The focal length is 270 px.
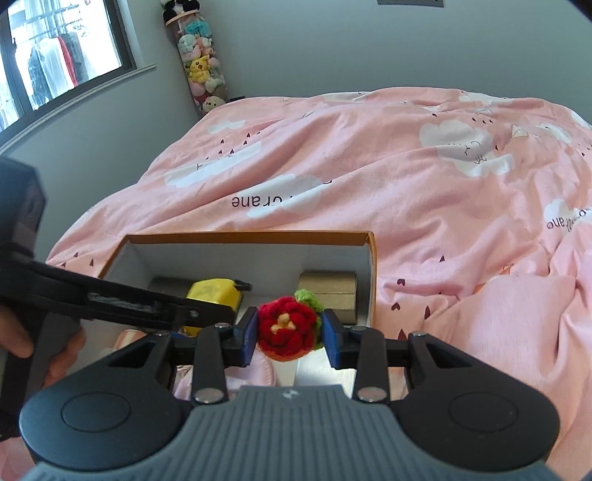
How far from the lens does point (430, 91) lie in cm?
75.4

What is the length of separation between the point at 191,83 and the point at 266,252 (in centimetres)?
199.6

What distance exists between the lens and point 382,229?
34.0 centimetres

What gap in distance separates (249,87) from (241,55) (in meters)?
0.268

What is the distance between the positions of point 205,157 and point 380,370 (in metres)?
0.724

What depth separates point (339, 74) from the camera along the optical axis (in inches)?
62.15

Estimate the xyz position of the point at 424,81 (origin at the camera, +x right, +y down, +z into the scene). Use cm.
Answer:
(86.9, -109.8, 141.4)

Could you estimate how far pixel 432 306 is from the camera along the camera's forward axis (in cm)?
26.5

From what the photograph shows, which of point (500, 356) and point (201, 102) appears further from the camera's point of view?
point (201, 102)

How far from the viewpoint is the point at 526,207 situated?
338 mm

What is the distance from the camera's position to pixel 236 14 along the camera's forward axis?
1.395 meters

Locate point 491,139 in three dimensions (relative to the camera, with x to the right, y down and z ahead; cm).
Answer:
(43.0, -23.7, 44.3)

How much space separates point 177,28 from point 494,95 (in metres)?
2.237

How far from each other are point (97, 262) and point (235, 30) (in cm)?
191.7

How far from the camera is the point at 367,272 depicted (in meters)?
0.270

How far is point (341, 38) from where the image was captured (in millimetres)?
1387

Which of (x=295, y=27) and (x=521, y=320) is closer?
(x=521, y=320)

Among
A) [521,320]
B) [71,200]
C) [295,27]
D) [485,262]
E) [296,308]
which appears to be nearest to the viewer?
[296,308]

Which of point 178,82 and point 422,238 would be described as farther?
point 178,82

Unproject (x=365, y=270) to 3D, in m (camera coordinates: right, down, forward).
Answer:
(0.074, 0.020, 0.268)

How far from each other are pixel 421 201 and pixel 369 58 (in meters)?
1.643

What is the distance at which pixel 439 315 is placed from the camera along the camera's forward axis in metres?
0.252

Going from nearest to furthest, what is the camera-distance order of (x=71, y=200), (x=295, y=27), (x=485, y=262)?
(x=485, y=262) → (x=71, y=200) → (x=295, y=27)
